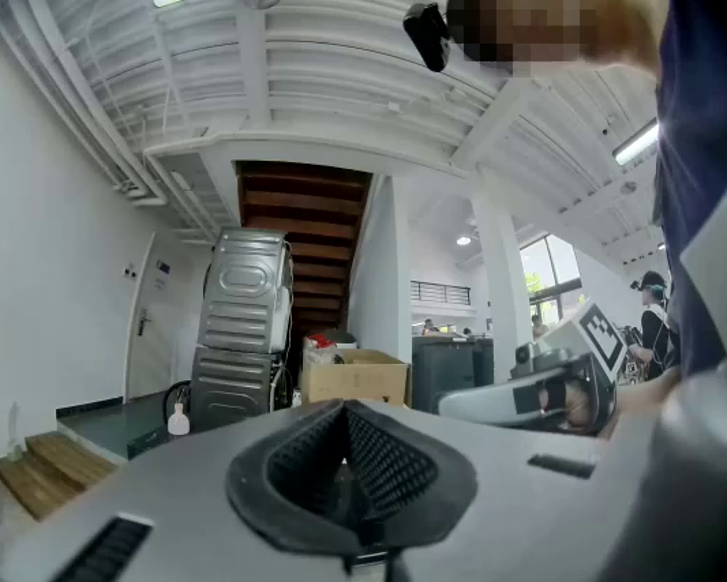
Query: Tell me the distance from the viewpoint to the point at column 400, row 225. Answer in cm.
Result: 157.8
Query: i need the depth for the cardboard box at column 352, row 372
Answer in cm.
Result: 96.9
Query: Checking: how far is the bottle at column 179, row 421 from my camera right now, in cm?
Result: 47.6
